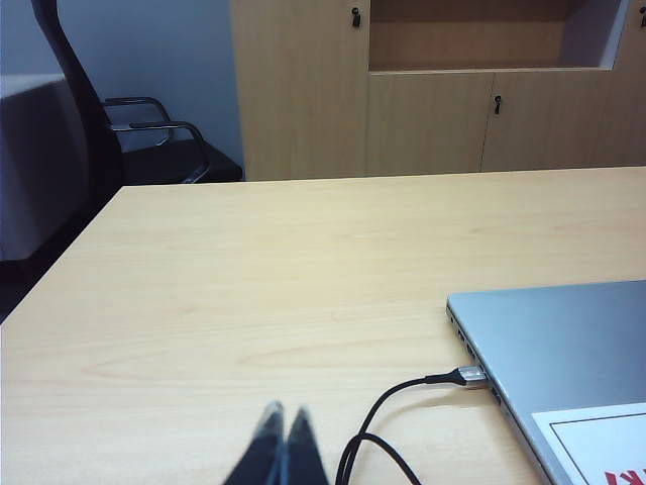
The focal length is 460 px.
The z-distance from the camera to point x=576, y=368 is 31 cm.
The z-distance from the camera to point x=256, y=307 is 41 cm.
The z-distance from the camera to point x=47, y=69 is 211 cm.
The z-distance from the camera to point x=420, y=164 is 198 cm.
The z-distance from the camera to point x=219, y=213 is 61 cm.
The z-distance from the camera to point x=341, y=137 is 189 cm.
